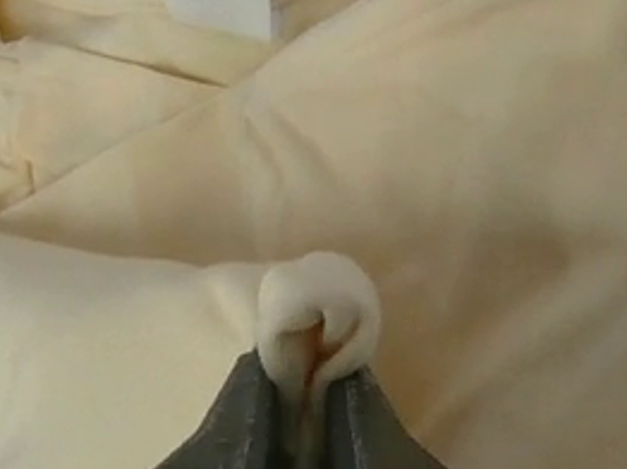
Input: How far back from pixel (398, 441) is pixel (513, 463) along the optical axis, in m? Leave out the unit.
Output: 0.069
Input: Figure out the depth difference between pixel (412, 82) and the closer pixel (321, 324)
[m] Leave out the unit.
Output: 0.046
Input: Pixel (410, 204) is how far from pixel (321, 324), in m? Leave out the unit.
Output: 0.056
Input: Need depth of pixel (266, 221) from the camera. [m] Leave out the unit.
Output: 0.210
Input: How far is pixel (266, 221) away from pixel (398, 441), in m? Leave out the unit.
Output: 0.110
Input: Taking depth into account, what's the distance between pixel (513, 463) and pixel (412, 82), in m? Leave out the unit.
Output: 0.076
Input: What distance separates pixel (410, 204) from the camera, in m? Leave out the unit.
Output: 0.191
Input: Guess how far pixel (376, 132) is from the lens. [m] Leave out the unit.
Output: 0.193
